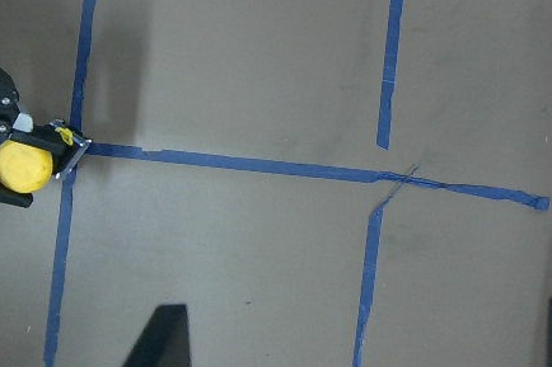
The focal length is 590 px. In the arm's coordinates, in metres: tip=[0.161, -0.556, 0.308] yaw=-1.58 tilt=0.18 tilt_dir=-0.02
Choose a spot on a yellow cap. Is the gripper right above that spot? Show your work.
Yellow cap: at (22, 166)
Going straight down, the gripper lands at: (337, 202)
Offset right in the image ~ -0.206 m
Offset up in the image ~ 0.034 m
Image right, in the arm's axes = (cos(yaw), sin(yaw)) = (cos(-1.58), sin(-1.58)) = (-0.009, -1.000)
Image up, in the arm's axes = (-sin(yaw), cos(yaw)) = (1.000, -0.009)
Move = offset right * image right + offset up * image up = -0.206 * (-0.009, -1.000) + 0.034 * (1.000, -0.009) = (0.036, 0.206) m
Target = tip + move = (0.161, -0.556) + (0.036, 0.206) = (0.197, -0.350) m
Distance to move = sqrt(0.036**2 + 0.206**2) = 0.209 m
Lined up (within 0.02 m)? 0.209 >= 0.02, so no
